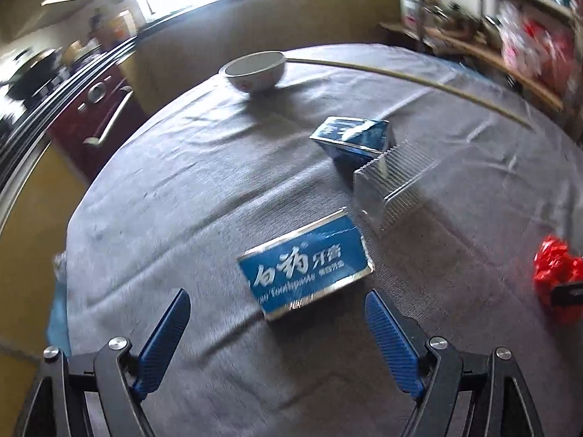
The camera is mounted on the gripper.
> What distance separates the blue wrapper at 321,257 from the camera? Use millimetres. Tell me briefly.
The blue wrapper at 321,257 lies at roughly 170 millimetres from the camera.
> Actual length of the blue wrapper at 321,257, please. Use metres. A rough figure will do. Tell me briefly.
The physical length of the blue wrapper at 321,257 comes to roughly 0.08 metres.
